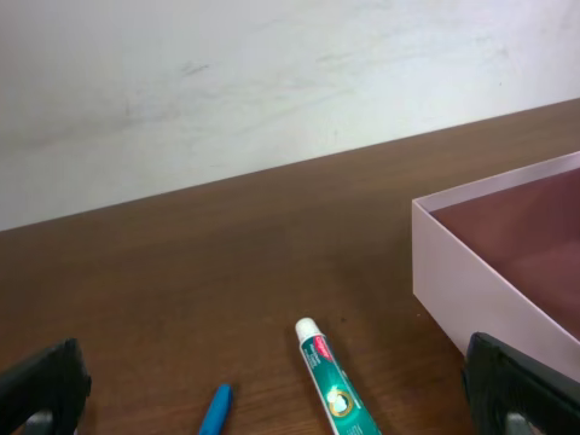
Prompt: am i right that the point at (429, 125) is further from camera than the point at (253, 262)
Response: yes

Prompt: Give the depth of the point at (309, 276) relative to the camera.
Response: 38.1 cm

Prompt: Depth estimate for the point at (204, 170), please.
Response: 59.9 cm

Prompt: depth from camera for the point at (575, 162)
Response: 30.6 cm

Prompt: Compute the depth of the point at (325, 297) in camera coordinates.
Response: 35.2 cm

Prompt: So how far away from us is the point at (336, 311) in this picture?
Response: 33.6 cm

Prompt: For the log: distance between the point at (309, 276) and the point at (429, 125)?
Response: 37.2 cm

